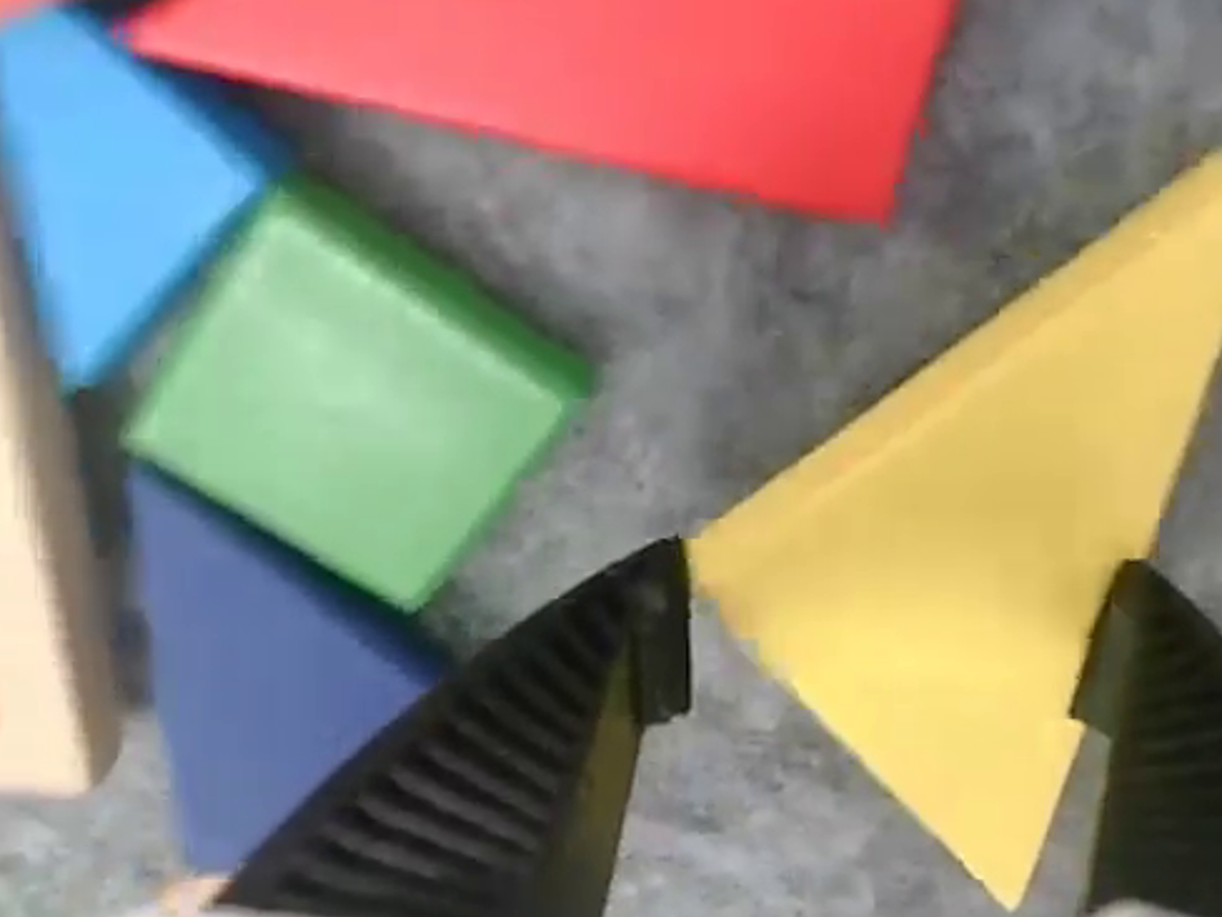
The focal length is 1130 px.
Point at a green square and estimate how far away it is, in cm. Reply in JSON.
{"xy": [349, 397], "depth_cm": 11.2}
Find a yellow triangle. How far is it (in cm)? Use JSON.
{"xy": [917, 575], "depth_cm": 11.3}
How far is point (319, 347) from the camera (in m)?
0.109
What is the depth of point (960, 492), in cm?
10.9
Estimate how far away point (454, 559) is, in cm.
12.1
